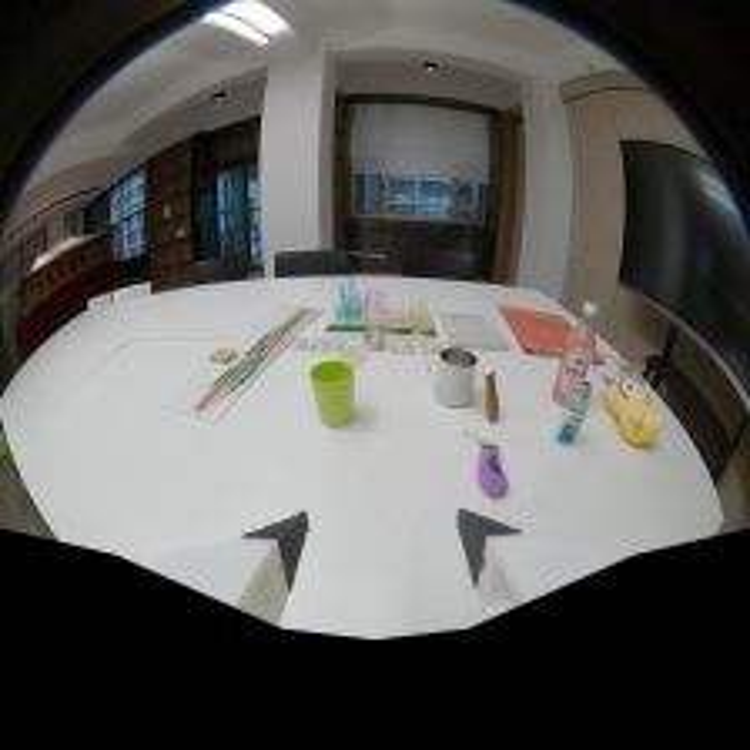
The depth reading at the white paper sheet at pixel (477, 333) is 31.3 inches.
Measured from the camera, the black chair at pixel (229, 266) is 70.6 inches away.
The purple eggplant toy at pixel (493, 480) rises 1.3 inches from the tabletop.
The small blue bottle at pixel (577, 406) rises 4.5 inches from the tabletop.
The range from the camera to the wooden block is 25.5 inches.
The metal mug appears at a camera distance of 19.1 inches.
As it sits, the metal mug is 3.4 inches tall.
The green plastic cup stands 3.6 inches high.
